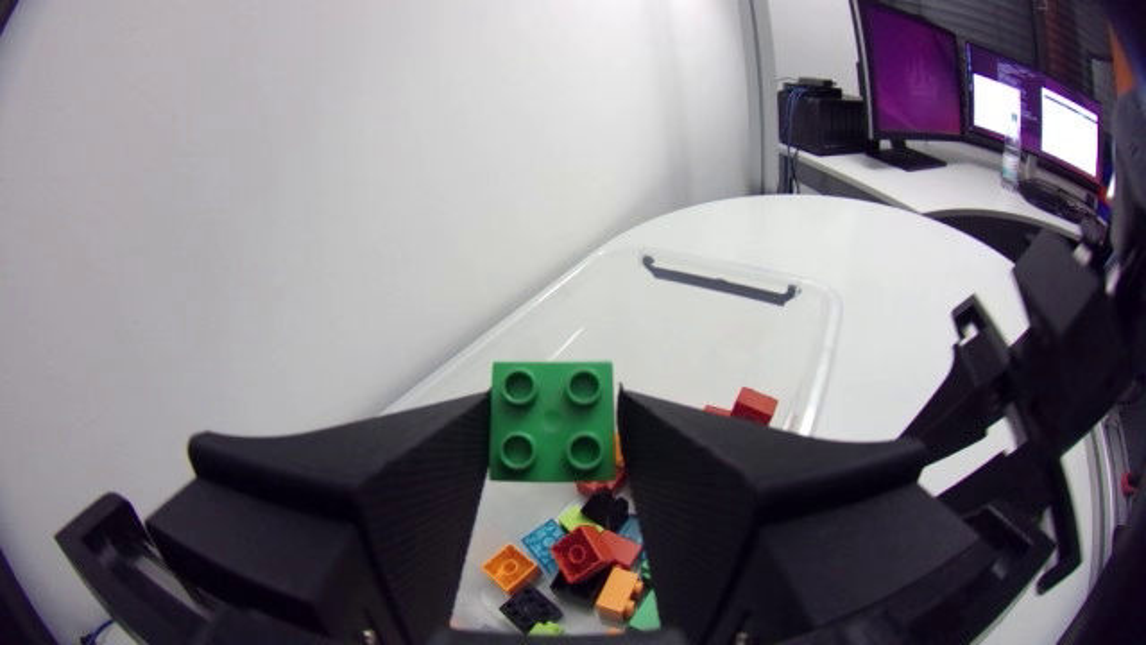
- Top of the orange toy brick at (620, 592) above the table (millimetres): 33
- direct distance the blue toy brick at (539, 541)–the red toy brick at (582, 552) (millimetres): 50
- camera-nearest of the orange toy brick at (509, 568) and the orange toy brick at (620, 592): orange toy brick at (620, 592)
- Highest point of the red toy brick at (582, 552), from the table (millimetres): 56
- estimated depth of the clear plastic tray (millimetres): 315
